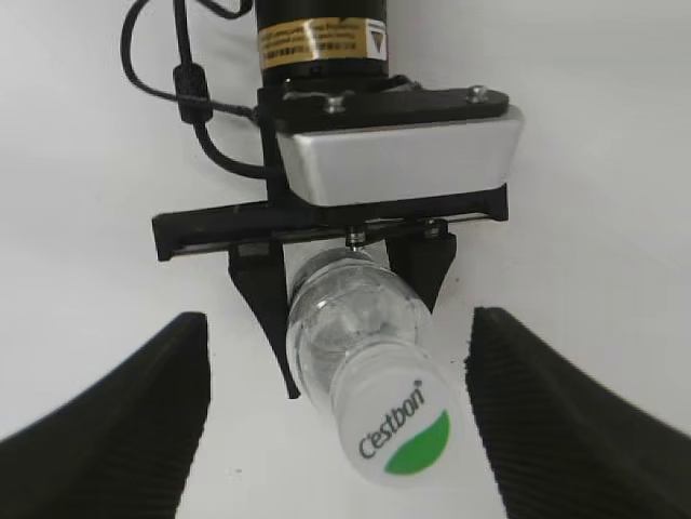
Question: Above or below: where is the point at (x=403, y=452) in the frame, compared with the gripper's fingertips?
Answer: Below.

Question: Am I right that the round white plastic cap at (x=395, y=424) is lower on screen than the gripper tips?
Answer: Yes.

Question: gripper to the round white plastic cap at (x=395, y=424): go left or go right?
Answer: Right.

